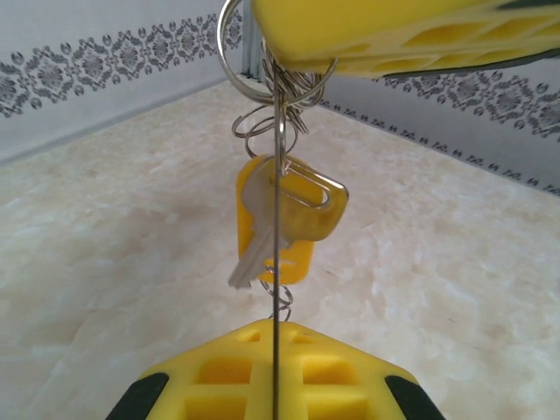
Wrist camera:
What distance is the point at column 347, row 150 from the camera at?
50.3cm.
does the point at column 421, row 168 exceed 30cm in distance from the camera
Yes.
How far from the point at column 347, row 150 is the point at column 501, row 290?
26.5cm.
Given the point at column 501, row 290 and the point at column 34, row 66, return the one closer to the camera.
The point at column 501, row 290.
